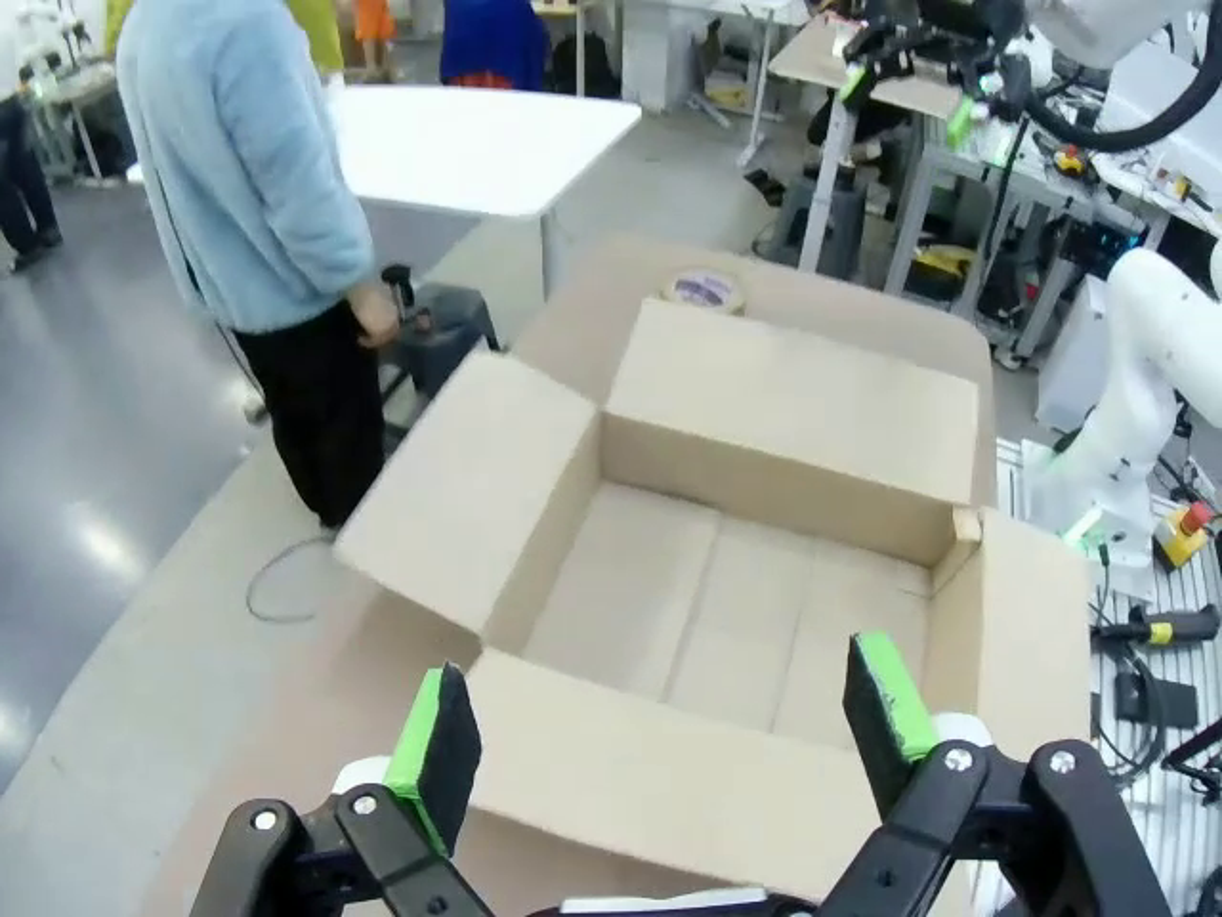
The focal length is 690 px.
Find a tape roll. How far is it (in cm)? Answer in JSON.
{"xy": [697, 287], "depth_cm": 85.8}
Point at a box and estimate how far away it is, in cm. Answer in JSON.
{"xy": [663, 558], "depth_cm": 63.3}
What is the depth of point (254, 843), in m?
0.081
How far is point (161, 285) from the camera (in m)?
2.477
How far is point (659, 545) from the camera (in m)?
0.641
